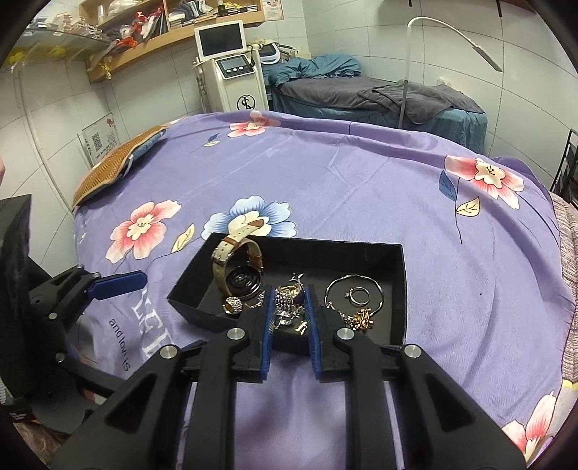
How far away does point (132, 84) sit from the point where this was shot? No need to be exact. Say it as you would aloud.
One hundred fifteen centimetres.
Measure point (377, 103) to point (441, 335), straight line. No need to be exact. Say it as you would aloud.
Eighty-eight centimetres.
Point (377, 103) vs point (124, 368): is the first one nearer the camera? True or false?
False.
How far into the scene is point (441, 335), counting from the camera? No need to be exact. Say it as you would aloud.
Fourteen centimetres.
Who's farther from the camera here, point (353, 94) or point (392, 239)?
Point (353, 94).
